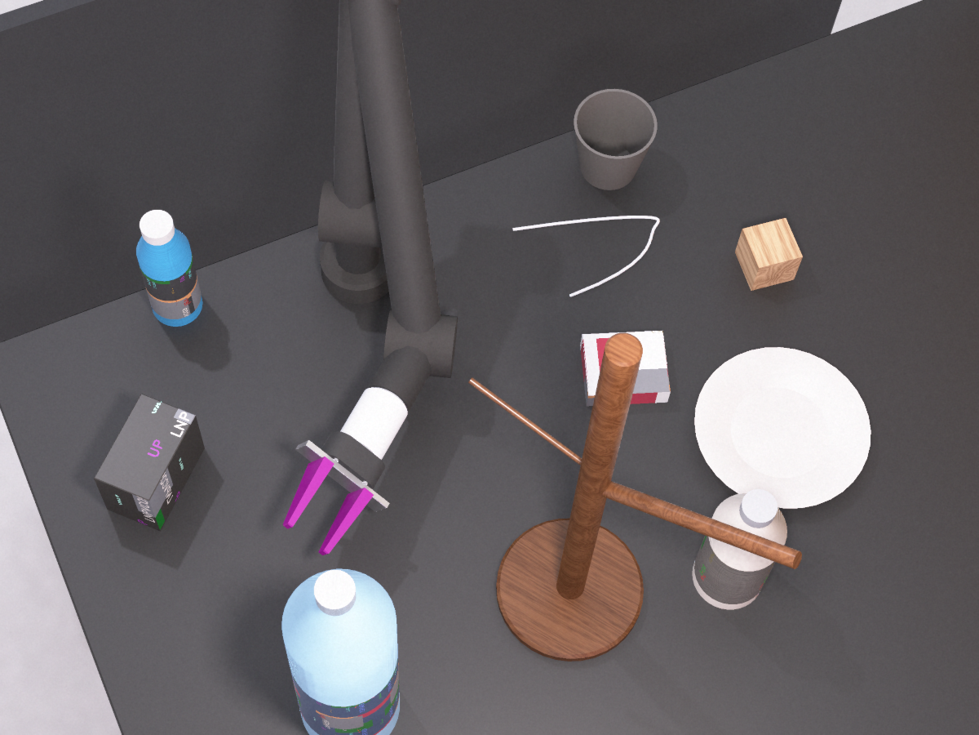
Please verify whether the lens is less than 2.7 feet from the bottle at column 168, row 270.
No.
distance from camera to the cube at column 768, row 254? No need to be exact.
Looks like 6 feet.
What's the depth of the surface at column 259, row 12 in this frame? No need to be exact.
Roughly 6 feet.
What's the camera's distance to the cup at column 613, row 135? No need to be exact.
Looks like 6 feet.
Nearer to camera: the surface at column 108, row 446, or the surface at column 27, row 603?
The surface at column 108, row 446, by the look of it.
Camera distance of the surface at column 325, row 219? No need to be exact.
About 5 feet.
